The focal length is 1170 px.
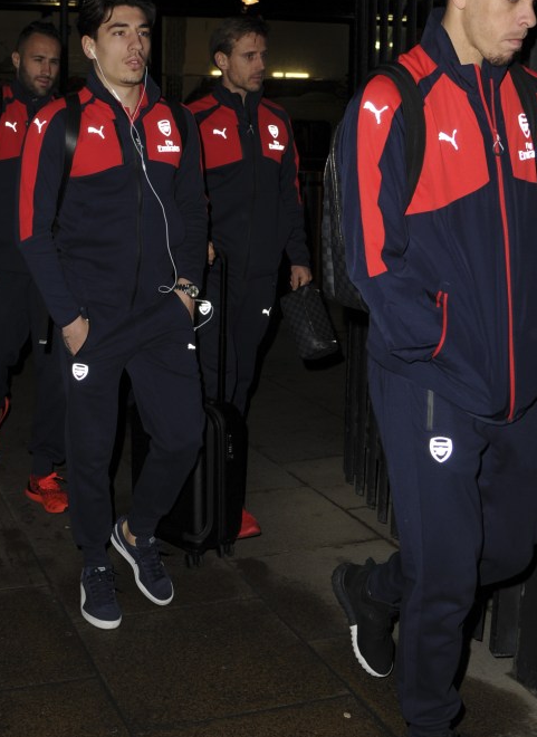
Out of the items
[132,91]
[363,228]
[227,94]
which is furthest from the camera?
[227,94]

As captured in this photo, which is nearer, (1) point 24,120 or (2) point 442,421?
(2) point 442,421

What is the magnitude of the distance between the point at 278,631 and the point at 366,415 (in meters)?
1.53

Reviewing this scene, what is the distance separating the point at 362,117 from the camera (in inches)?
116

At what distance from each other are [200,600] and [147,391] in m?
0.87

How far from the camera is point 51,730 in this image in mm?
3526

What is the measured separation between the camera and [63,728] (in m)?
3.54

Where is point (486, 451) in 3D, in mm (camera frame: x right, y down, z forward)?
(590, 225, 3170)

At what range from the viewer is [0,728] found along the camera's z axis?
353 centimetres

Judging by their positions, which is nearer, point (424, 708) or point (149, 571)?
point (424, 708)

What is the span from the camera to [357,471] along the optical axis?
580 centimetres

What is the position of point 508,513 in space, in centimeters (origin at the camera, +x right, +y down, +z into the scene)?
(66, 40, 321)

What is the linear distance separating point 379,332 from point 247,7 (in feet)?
65.3

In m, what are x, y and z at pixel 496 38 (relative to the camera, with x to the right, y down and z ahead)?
(0.58, -0.83, 2.97)

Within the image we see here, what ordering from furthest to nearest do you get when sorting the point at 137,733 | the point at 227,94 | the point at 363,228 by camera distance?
the point at 227,94
the point at 137,733
the point at 363,228

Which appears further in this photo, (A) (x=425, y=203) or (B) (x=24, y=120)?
(B) (x=24, y=120)

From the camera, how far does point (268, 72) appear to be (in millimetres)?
22614

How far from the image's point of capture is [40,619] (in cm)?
434

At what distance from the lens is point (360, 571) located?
12.6 ft

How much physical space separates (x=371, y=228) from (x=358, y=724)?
1602 millimetres

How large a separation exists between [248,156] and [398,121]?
225cm

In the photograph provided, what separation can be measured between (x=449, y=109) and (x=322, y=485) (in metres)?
3.26

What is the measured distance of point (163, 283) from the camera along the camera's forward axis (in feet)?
13.8
